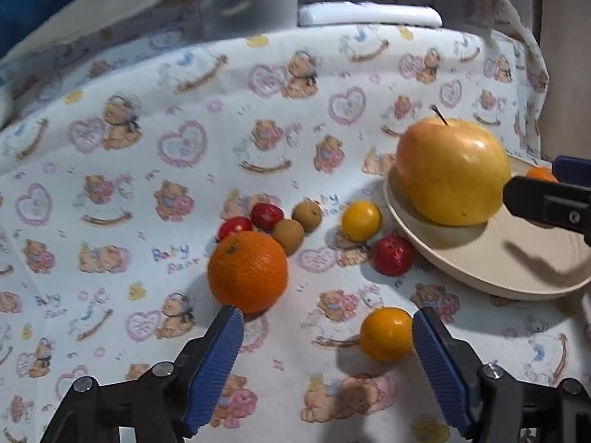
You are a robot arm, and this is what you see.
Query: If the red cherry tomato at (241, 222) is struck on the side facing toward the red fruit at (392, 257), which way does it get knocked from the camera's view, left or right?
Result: Left.
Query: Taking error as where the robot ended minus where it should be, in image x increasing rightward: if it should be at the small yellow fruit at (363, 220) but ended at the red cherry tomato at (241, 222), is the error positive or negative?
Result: Negative.
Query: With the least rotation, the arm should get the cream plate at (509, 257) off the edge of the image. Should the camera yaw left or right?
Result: Left.
